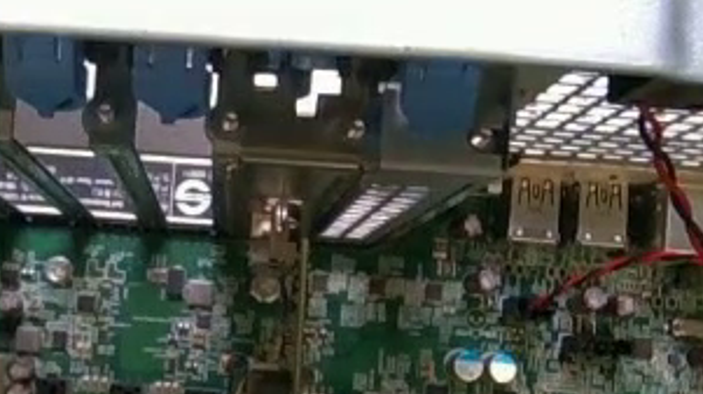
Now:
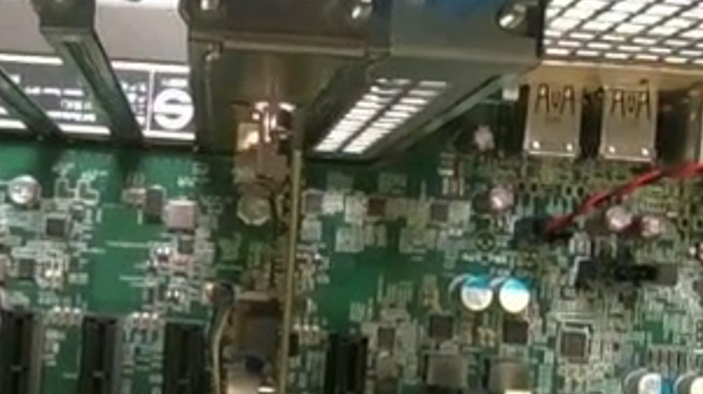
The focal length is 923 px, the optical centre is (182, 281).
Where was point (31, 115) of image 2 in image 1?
[65, 202]
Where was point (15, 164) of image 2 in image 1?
[50, 246]
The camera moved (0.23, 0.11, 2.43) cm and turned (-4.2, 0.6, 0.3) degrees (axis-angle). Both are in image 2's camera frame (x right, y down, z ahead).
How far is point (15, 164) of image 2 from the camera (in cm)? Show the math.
Same point in image 1: (50, 246)
Lens distortion: small
Corrected for the turn = (50, 246) rotated by (4.2, -0.6, -0.3) degrees = (39, 179)
Shift in x = 39 - 15 = 24 px
Pixels from centre = 39 - 182 = -143 px
Depth = (focal length * move right - pixels from centre * move ahead) / shift = (923 * 0.23 - (-143) * 2.43) / 24 = (212.29 - (-347.49)) / 24 = 559.78 / 24 = 23.3 cm
